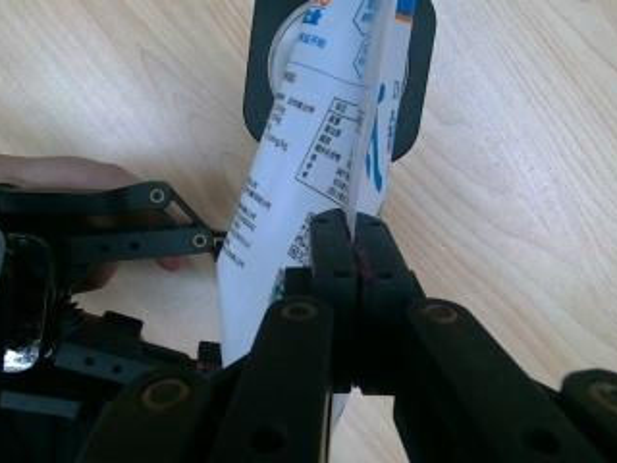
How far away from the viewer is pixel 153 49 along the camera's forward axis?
0.810 ft

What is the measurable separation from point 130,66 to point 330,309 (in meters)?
0.236

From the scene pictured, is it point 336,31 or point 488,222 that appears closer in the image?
point 336,31

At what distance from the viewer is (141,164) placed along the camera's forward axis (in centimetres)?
25.7

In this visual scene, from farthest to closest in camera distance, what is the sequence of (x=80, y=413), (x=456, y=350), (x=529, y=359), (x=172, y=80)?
1. (x=529, y=359)
2. (x=172, y=80)
3. (x=80, y=413)
4. (x=456, y=350)

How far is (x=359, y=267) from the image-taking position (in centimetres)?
8.7

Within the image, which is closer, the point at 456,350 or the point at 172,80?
the point at 456,350

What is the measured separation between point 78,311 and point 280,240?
9.7cm

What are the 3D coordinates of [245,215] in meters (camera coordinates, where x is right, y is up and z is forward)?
(-0.020, 0.005, 0.136)

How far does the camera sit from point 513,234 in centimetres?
26.1

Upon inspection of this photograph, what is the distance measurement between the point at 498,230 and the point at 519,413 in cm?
23.2

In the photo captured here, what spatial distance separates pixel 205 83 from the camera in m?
0.249

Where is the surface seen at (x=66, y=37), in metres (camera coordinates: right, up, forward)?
(-0.143, 0.115, 0.247)

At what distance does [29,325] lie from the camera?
14.2 centimetres

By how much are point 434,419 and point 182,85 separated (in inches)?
9.41

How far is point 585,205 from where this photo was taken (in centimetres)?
25.8

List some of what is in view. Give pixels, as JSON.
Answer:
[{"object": "black ring-shaped holder", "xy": [257, 87]}]

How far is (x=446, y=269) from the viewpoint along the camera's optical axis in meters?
0.265
